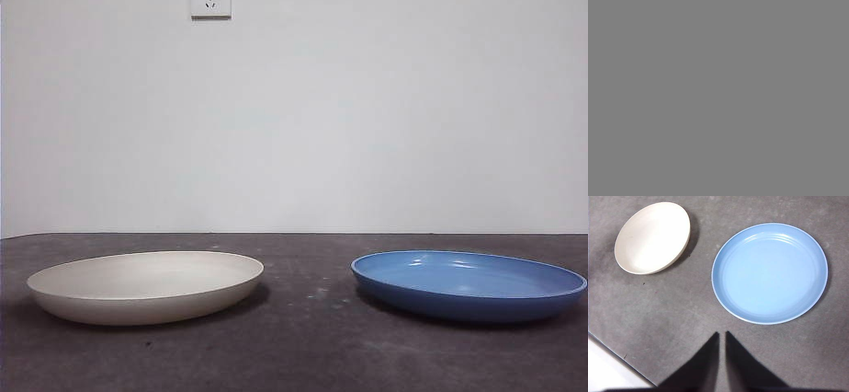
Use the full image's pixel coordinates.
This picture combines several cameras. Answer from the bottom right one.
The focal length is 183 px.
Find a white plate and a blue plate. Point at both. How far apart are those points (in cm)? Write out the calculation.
White plate: at (652, 238), depth ≈ 46.1 cm
Blue plate: at (770, 273), depth ≈ 34.4 cm
Gap across the image ≈ 28.2 cm
Depth gap = 46.1 − 34.4 = 11.7 cm
Distance = √(gap across the image² + depth gap²) = √(28.2² + 11.7²) = 30.5 cm
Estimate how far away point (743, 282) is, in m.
0.352
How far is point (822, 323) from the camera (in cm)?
29.6
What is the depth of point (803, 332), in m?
0.299
